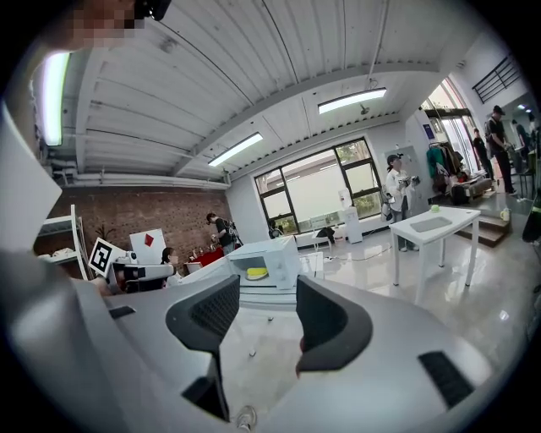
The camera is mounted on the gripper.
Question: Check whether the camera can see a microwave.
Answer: yes

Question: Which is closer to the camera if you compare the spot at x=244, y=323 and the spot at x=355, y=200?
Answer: the spot at x=244, y=323

